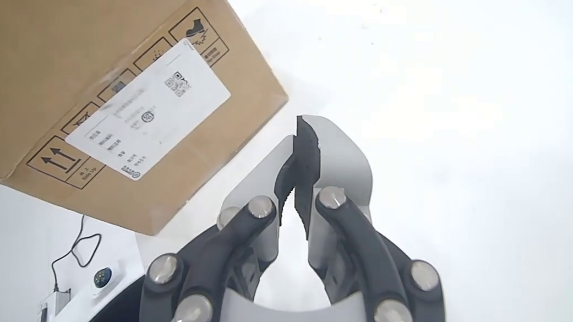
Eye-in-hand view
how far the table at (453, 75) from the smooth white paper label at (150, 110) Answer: 30.1 centimetres
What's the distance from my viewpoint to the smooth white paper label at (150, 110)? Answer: 24.6 centimetres
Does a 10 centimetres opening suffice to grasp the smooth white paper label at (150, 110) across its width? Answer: yep
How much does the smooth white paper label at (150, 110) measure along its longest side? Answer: 13.1 centimetres
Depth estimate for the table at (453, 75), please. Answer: 26.4 centimetres
